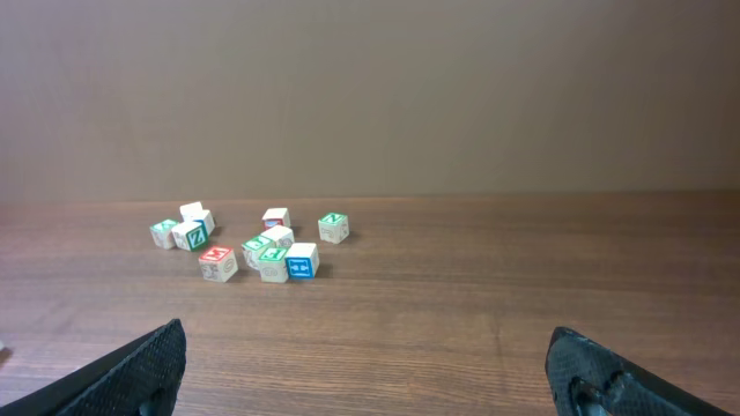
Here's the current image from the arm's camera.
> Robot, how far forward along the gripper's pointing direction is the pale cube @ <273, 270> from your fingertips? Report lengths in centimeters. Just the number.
28.9
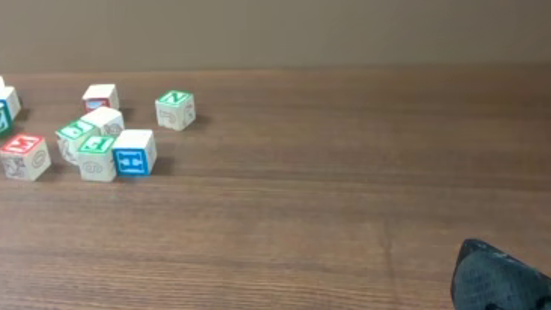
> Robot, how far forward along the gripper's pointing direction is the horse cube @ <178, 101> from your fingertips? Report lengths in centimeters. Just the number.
37.7
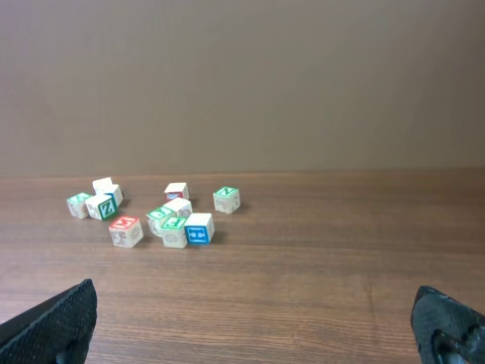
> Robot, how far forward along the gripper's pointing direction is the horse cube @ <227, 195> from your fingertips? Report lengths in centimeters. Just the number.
37.2
